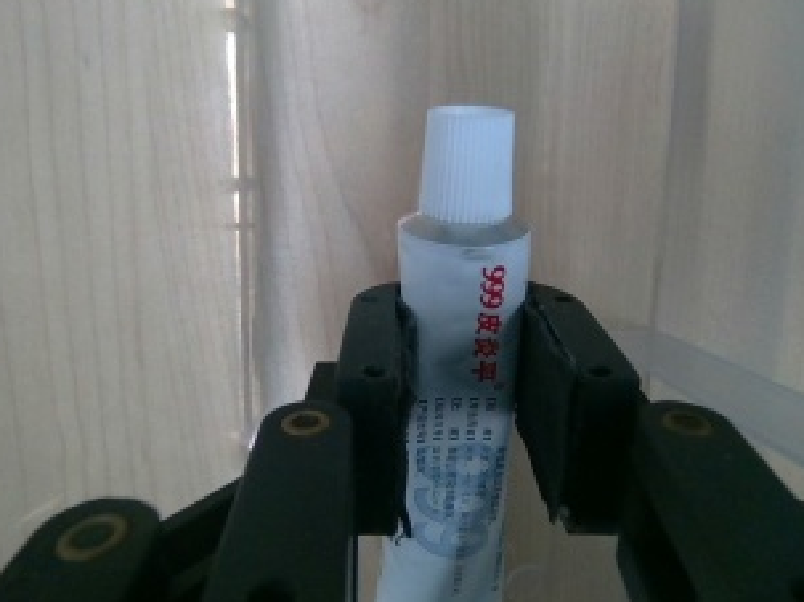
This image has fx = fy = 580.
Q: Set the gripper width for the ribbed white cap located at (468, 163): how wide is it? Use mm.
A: ~14 mm.
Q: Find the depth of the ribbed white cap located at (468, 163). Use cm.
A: ~8.9 cm.
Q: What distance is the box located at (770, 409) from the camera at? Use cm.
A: ~14.5 cm.
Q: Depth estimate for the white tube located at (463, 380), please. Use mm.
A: ~93 mm.
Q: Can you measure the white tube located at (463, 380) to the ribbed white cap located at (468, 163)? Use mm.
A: ~34 mm.
